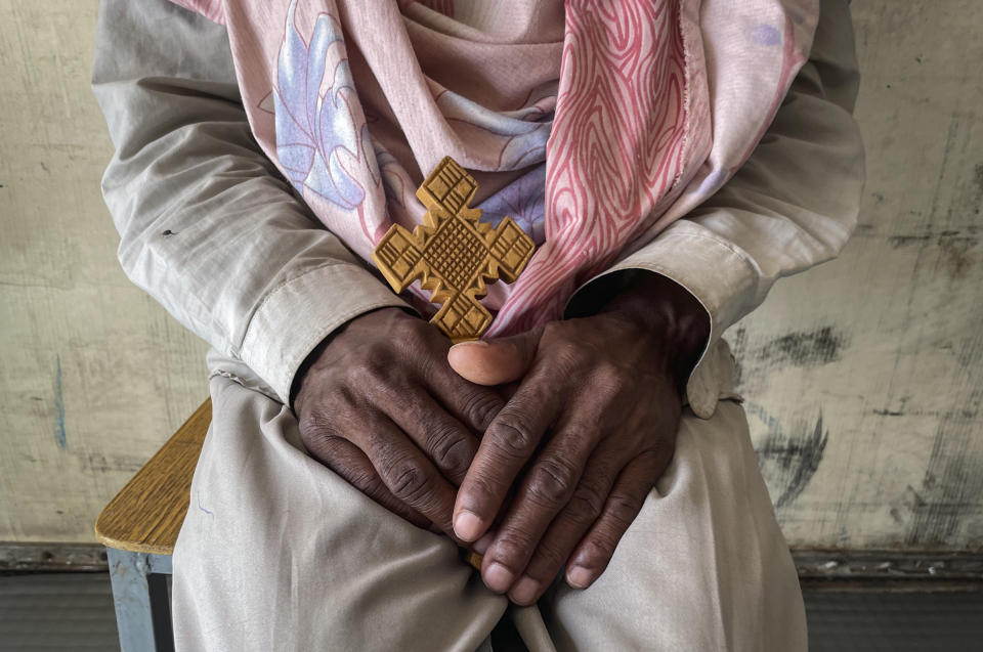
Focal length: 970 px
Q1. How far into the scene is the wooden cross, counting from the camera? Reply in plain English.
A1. 59.8 centimetres or so.

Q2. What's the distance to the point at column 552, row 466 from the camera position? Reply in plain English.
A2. 54.8 centimetres or so.

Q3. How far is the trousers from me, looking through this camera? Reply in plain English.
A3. Estimated at 53.8 centimetres.

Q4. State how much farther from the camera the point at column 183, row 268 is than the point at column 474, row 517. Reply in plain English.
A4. by 9.0 centimetres

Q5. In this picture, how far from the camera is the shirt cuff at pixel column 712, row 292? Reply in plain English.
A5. 60.5 centimetres or so.

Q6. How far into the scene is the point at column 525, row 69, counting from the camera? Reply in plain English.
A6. 64.3 centimetres from the camera.

